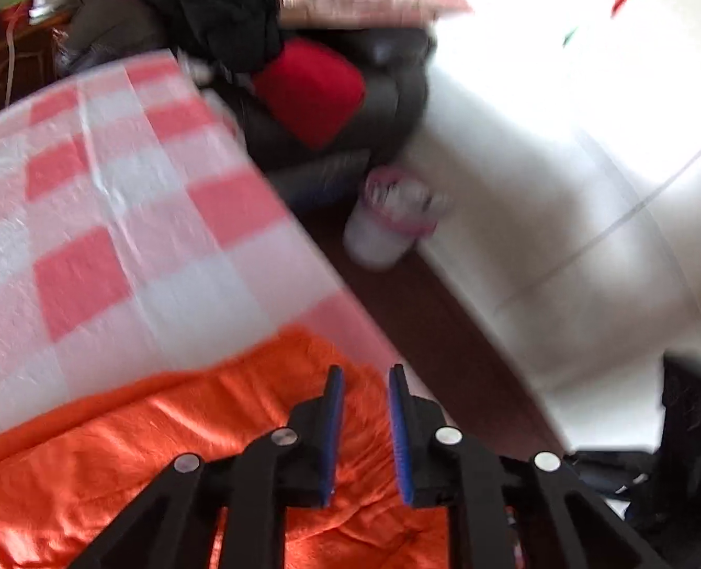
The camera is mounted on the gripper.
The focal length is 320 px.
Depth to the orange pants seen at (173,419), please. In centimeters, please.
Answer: 10.3 cm
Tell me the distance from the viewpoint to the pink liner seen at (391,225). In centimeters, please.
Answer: 82.1 cm
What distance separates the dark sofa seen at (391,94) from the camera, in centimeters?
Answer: 68.2 cm
